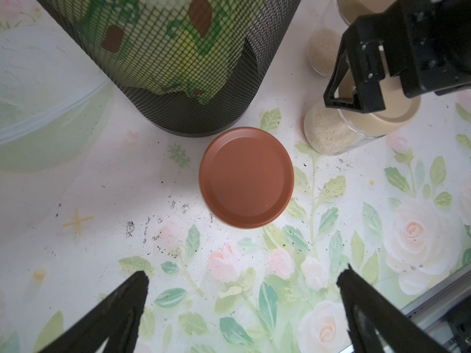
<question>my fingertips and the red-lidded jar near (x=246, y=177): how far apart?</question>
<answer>83 mm</answer>
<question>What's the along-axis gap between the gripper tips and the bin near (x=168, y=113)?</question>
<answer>166 mm</answer>
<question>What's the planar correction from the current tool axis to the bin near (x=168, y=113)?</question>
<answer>left 88 mm and up 41 mm</answer>
